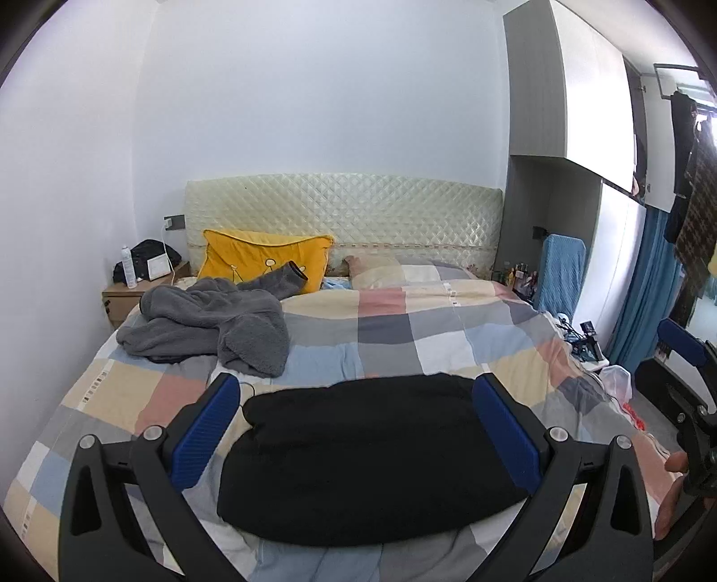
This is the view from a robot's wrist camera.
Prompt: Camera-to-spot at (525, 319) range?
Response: 95.7 cm

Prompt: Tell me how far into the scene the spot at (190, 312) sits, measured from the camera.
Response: 77.5 cm

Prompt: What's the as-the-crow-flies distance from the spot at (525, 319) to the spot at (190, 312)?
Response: 123.2 cm

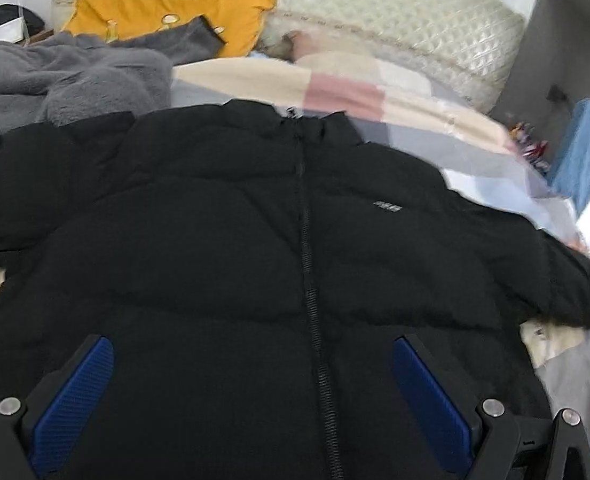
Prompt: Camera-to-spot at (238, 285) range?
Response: 25.7 cm

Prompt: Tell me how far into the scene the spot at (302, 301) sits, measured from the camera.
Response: 26.3 cm

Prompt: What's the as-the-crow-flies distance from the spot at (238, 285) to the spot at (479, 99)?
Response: 128.8 cm

